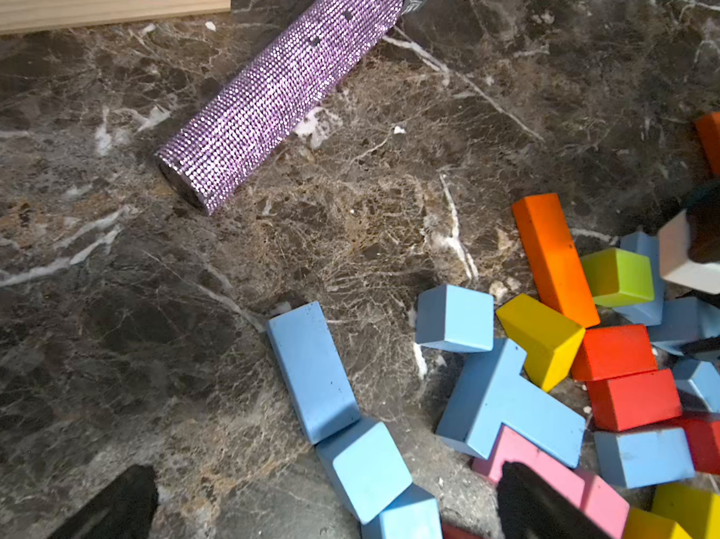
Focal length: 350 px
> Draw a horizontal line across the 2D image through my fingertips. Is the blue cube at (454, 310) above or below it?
Above.
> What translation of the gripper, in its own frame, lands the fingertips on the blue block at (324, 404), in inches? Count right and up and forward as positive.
[0.1, -1.6, 2.6]
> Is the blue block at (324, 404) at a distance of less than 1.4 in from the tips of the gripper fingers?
No.
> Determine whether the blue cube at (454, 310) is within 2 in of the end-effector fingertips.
No.
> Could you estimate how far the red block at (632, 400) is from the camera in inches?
8.8
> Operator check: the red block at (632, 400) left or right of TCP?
right
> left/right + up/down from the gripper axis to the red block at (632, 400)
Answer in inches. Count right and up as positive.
[7.8, -3.1]
